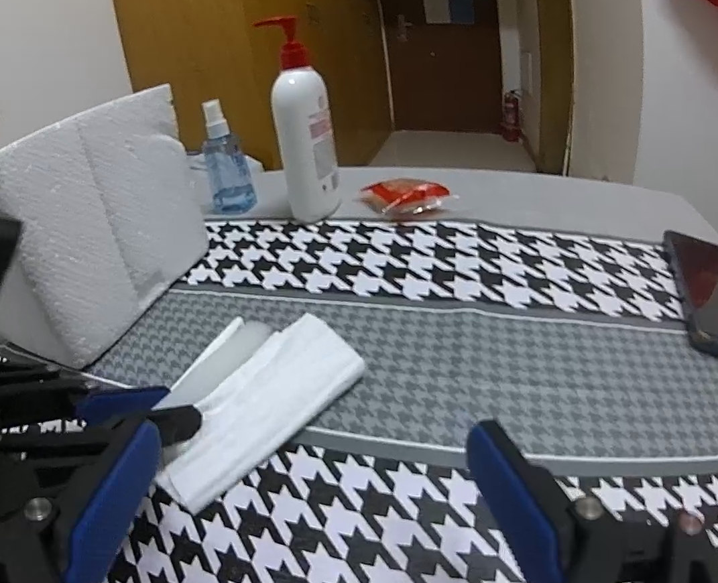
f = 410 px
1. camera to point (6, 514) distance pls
2.8 inches.
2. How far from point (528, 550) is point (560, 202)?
I get 15.9 inches.
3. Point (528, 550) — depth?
Close to 2.8 inches.
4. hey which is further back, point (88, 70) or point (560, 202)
That's point (88, 70).
